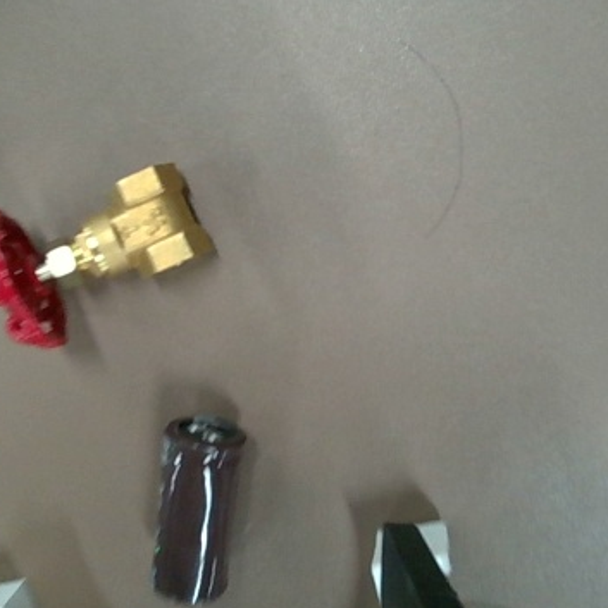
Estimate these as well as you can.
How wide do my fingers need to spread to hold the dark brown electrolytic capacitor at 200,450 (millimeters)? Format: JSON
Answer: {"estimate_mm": 26}
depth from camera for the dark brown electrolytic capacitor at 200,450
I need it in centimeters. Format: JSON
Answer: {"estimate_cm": 23.4}
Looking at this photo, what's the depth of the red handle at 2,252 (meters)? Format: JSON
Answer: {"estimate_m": 0.219}
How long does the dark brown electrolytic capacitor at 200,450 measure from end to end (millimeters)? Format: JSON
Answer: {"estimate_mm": 67}
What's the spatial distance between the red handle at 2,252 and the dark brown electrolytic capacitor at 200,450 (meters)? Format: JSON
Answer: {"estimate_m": 0.095}
